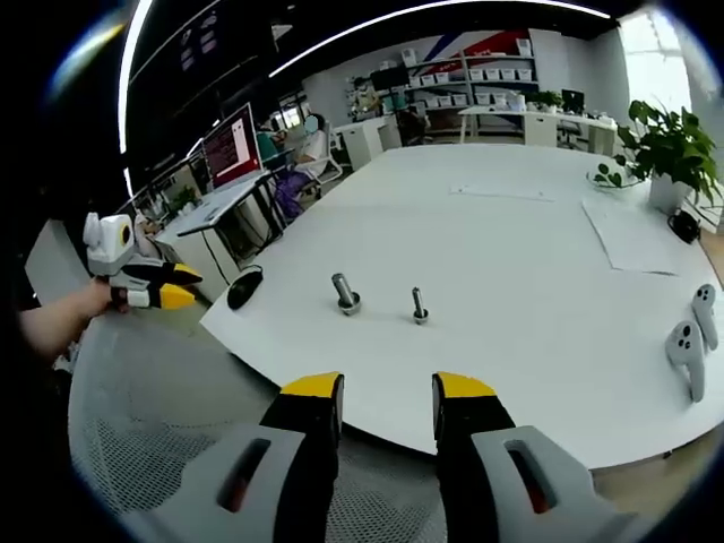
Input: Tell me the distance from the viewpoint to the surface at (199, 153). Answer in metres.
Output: 3.662 metres
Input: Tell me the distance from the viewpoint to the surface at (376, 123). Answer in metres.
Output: 3.641 metres
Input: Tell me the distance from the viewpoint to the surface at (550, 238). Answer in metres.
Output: 0.371 metres
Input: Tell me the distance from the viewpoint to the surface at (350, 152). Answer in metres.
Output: 3.713 metres
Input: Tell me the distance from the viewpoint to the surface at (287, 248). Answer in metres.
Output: 0.599 metres
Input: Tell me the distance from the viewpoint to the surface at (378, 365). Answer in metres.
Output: 0.287 metres
